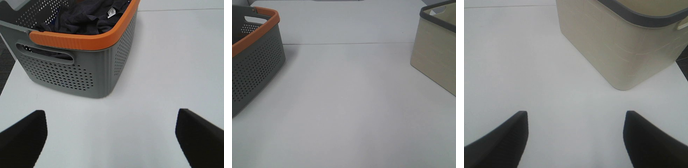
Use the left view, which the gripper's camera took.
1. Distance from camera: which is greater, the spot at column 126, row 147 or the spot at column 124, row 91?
spot at column 124, row 91
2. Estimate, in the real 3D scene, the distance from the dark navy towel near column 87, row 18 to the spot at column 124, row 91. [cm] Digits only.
22.8
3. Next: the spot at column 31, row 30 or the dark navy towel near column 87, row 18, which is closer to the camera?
spot at column 31, row 30
